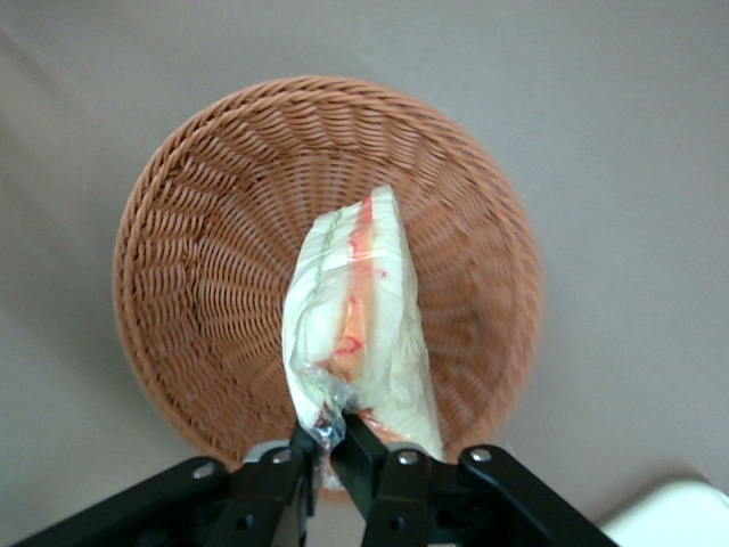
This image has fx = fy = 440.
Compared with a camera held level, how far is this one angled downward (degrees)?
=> 77
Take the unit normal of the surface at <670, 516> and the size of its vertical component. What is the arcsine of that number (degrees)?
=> 88
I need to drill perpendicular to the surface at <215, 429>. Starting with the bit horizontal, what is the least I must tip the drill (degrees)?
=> 32
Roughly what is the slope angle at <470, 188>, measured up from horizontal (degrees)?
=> 64
